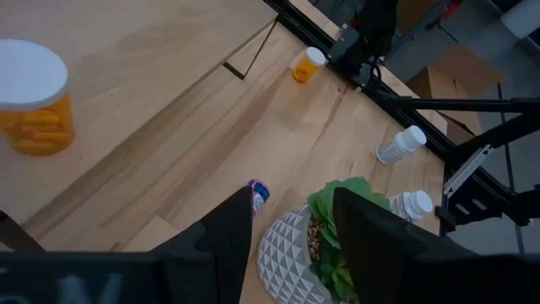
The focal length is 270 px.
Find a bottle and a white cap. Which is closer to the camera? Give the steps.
Bottle: at (411, 205), depth ~ 46.5 cm
White cap: at (32, 67), depth ~ 14.9 cm
Depths: 14.9 < 46.5
Closer: white cap
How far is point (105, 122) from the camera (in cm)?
22.0
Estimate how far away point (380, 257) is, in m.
0.071
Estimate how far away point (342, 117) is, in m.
0.610
